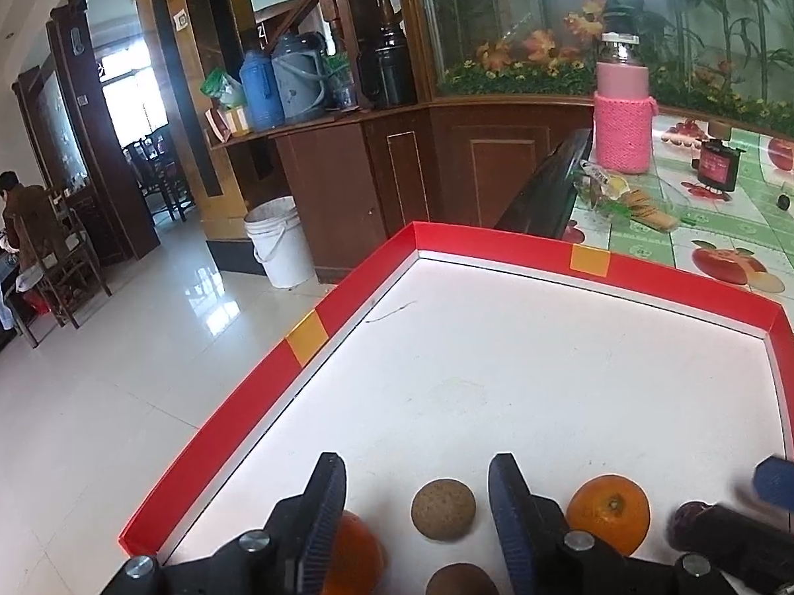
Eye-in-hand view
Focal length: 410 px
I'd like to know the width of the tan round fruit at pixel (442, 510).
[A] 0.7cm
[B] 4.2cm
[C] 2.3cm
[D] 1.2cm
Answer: C
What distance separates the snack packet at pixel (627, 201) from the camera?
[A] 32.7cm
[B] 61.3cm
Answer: A
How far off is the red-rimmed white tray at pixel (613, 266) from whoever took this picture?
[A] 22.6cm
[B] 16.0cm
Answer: A
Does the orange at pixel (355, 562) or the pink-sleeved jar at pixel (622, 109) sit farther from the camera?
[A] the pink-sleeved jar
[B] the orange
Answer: A
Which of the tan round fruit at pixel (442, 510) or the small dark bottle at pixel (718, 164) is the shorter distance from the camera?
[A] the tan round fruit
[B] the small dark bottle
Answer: A
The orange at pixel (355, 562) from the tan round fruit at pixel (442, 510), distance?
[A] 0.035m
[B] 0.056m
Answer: A
